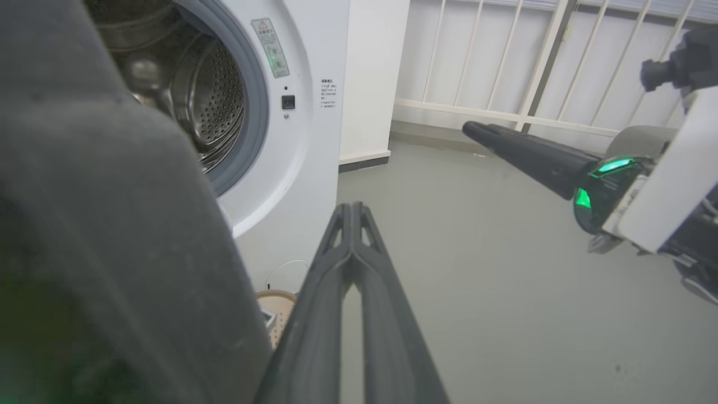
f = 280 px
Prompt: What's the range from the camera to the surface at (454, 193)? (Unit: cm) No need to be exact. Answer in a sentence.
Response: The z-distance from the camera to the surface at (454, 193) is 125 centimetres.

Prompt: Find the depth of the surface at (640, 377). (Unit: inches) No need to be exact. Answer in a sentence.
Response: The camera is separated from the surface at (640, 377) by 23 inches.

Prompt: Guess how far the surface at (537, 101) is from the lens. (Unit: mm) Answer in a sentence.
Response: Relative to the camera, the surface at (537, 101) sits at a depth of 1706 millimetres.

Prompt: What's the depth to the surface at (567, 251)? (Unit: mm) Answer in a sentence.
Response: Looking through the camera, the surface at (567, 251) is about 956 millimetres away.

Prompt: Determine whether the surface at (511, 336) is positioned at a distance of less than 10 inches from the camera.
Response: no

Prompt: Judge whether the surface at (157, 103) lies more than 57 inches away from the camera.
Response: no

